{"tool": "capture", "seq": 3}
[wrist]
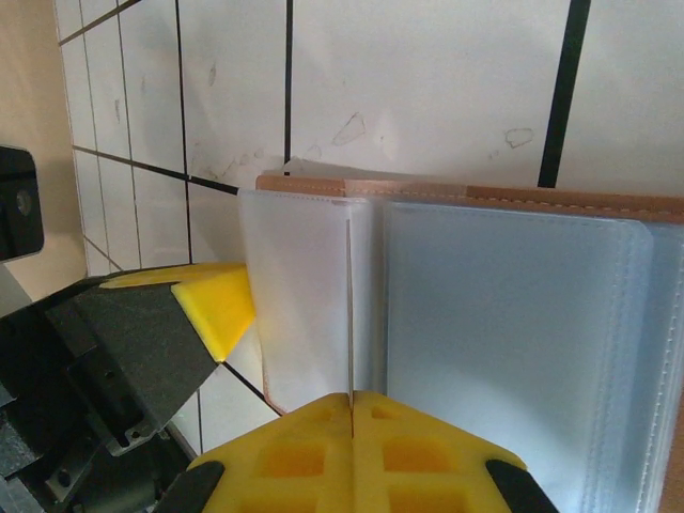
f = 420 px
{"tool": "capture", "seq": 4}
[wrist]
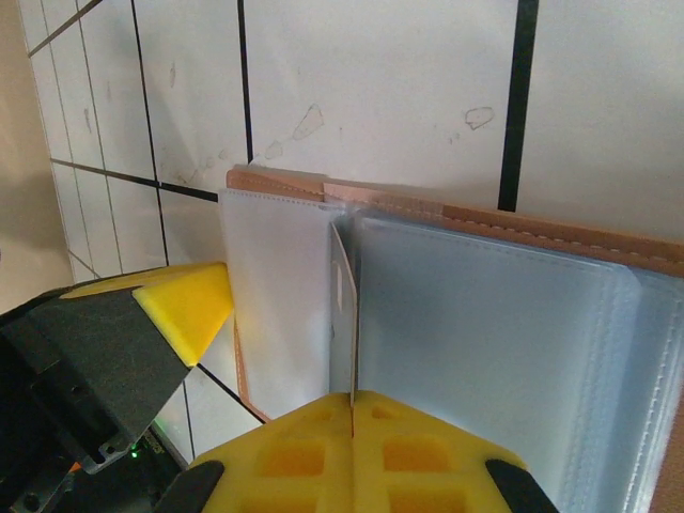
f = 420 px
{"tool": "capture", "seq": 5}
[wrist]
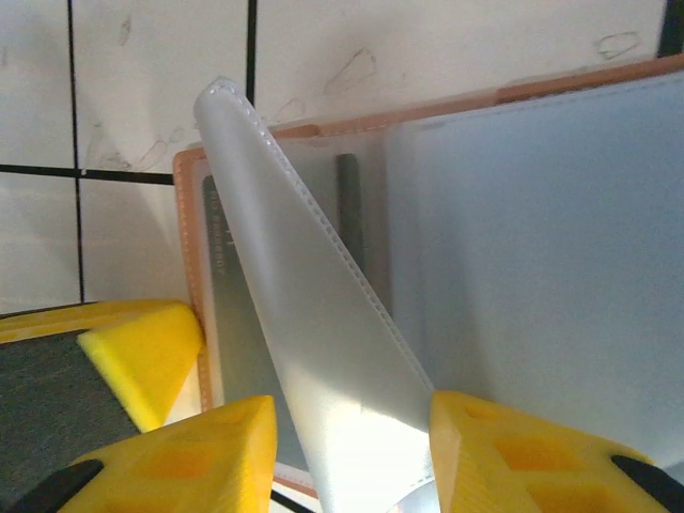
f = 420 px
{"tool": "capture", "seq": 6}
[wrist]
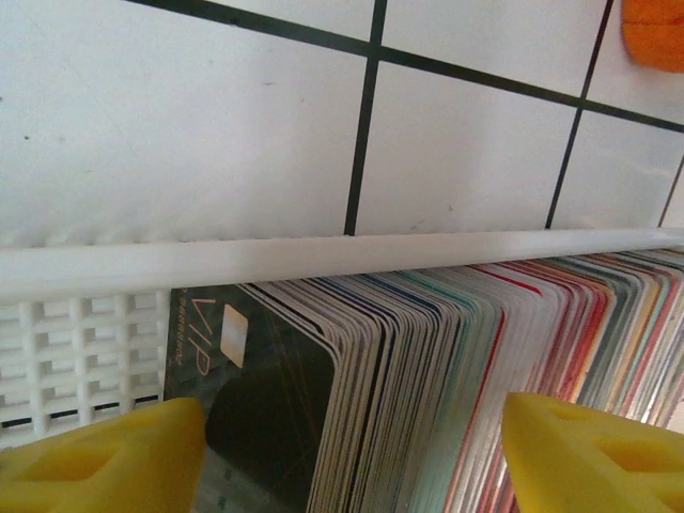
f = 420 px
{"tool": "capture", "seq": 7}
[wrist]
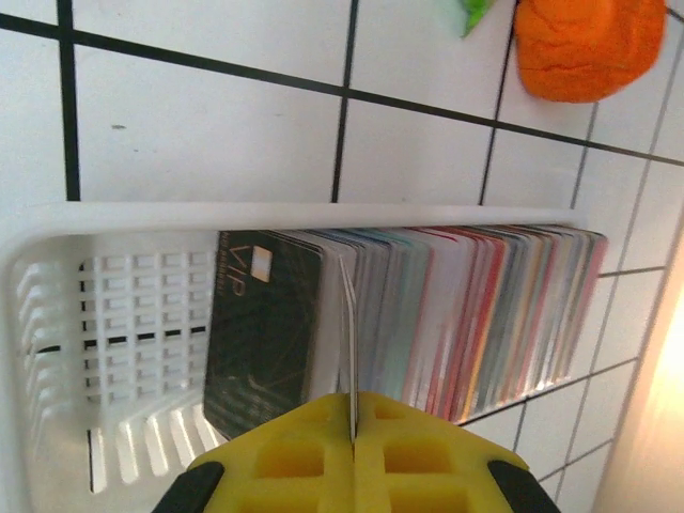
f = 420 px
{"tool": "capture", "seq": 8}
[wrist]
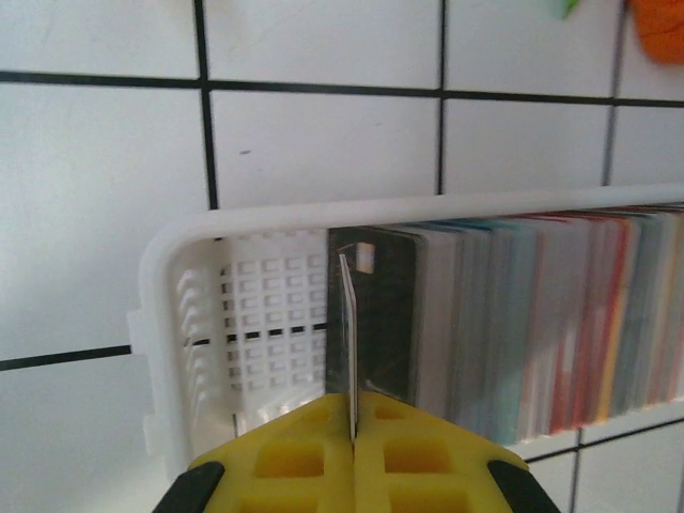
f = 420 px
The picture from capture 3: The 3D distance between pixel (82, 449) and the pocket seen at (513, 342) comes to 15.4 cm.
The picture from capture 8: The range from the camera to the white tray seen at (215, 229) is 12.7 cm.
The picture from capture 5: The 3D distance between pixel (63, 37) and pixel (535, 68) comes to 18.5 cm.
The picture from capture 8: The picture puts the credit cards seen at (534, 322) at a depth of 15.1 cm.
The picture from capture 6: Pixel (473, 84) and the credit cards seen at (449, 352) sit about 9.5 cm from each other.
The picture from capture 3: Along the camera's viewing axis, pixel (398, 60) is 11.7 cm out.
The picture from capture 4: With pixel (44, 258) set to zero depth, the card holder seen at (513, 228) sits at -44.7 cm.
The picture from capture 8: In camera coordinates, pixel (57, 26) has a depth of 14.0 cm.
